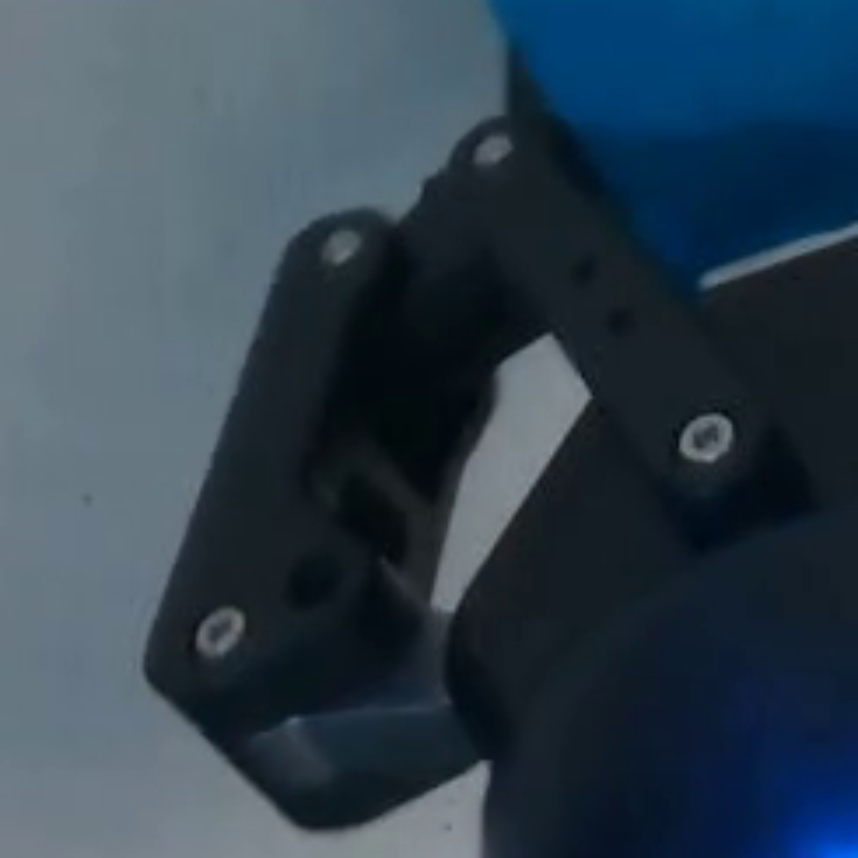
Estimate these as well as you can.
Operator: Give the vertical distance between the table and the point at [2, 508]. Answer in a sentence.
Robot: Measured up from the table, the point at [2, 508] is at 0.0 in.
